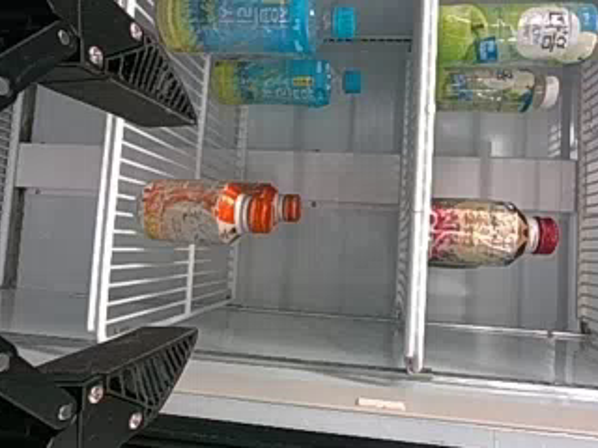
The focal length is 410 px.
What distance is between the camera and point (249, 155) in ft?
2.374

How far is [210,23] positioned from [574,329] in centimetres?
65.8

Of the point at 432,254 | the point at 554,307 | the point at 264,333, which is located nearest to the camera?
the point at 432,254

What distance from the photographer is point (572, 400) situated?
1.053 feet

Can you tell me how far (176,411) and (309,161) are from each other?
18.55 inches

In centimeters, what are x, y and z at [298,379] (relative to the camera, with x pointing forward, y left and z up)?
(35.4, 0.0, -13.5)

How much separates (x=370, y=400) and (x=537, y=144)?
549 mm

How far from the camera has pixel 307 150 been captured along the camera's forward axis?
2.350 ft

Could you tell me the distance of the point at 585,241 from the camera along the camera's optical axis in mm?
590

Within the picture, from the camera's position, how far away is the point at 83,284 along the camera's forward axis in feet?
2.537

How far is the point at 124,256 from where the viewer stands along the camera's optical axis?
26.00 inches

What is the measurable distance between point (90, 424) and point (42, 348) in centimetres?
35.6

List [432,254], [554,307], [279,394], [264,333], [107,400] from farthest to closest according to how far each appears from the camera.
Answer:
[554,307] → [264,333] → [432,254] → [279,394] → [107,400]

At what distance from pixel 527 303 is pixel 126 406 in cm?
65.2

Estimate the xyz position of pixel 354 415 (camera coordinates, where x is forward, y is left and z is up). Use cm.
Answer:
(28.8, -4.0, -13.8)

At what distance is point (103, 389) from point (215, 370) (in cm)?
25.3

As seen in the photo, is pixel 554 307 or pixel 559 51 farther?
pixel 554 307

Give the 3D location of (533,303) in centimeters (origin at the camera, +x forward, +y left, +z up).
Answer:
(62.5, -38.1, -12.9)

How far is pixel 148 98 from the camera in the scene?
0.157m

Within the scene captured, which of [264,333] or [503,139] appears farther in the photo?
[503,139]

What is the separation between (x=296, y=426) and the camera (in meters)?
0.294

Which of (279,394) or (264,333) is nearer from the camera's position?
(279,394)

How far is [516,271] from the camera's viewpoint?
0.638 m
